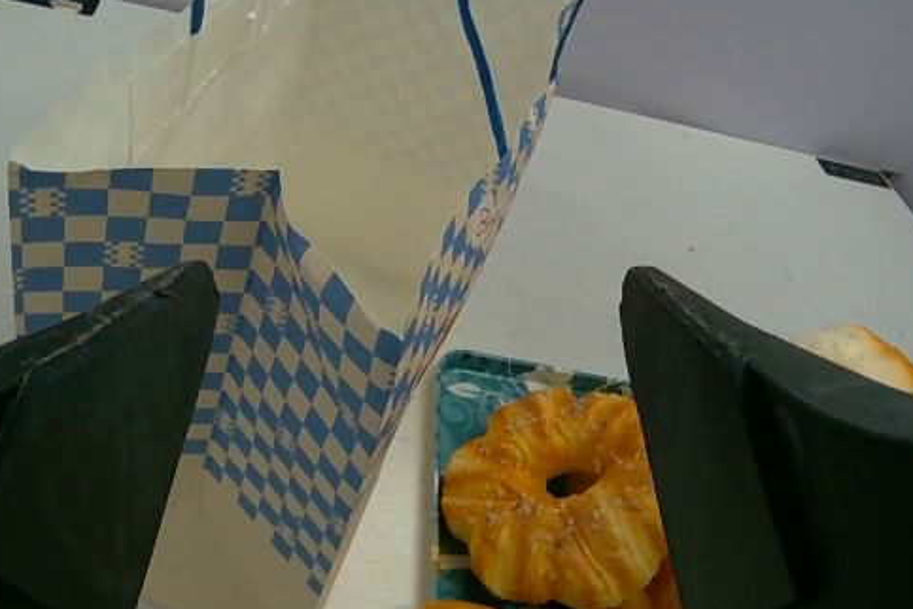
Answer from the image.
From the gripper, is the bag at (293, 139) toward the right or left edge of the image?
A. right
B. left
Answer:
B. left
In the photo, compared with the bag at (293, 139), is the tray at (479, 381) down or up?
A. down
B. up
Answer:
A. down
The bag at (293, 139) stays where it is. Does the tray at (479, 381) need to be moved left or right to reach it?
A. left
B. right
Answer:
A. left
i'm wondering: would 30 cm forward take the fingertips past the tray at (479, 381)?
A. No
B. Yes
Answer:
B. Yes
